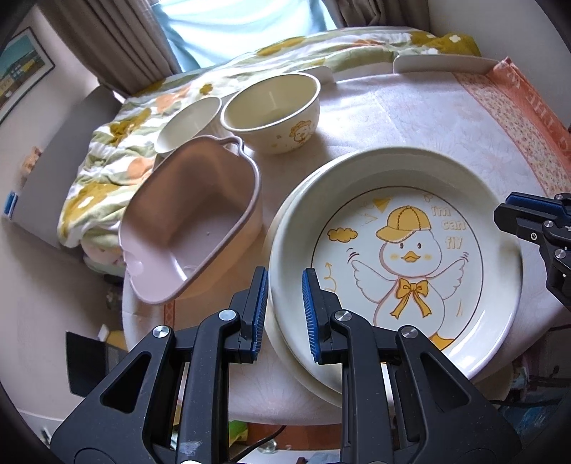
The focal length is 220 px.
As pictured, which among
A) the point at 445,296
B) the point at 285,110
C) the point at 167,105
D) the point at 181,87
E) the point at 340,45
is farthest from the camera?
the point at 181,87

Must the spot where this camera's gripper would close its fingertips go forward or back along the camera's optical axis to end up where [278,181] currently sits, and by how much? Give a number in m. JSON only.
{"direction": "forward", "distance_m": 0.099}

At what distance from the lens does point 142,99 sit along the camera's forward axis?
99.6cm

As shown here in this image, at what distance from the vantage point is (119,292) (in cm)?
83.1

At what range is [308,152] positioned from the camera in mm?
236

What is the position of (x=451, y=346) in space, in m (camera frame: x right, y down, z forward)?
(0.106, 0.082, 0.091)

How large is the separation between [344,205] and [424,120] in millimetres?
175

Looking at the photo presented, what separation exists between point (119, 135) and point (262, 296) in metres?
1.200

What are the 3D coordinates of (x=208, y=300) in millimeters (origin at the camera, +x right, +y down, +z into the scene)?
(-72, 78, 187)

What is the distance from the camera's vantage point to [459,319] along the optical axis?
98 mm

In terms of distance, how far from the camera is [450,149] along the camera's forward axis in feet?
0.600

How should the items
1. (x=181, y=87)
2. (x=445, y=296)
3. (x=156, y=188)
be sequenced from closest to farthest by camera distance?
1. (x=445, y=296)
2. (x=156, y=188)
3. (x=181, y=87)

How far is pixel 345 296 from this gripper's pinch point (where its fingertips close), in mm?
43

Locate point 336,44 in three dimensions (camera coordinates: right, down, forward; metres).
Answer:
(0.221, -0.751, 0.713)

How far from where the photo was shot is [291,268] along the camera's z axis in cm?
13.3

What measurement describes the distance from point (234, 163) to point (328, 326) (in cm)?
16.0

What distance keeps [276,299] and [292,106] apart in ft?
0.771

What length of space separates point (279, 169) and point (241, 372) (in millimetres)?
205

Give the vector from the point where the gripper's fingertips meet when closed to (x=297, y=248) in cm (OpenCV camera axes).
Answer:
(0.8, -1.5, 1.2)

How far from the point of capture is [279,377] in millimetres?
138

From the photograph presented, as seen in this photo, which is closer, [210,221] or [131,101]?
[210,221]

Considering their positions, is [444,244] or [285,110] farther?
[285,110]

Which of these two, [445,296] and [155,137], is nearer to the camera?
[445,296]

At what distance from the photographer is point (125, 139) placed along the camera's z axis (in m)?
0.773

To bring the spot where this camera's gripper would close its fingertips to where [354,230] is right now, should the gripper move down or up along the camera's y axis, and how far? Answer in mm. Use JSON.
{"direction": "up", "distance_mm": 25}

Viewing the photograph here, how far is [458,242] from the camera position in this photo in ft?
0.399

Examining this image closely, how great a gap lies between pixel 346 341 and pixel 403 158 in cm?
13.8
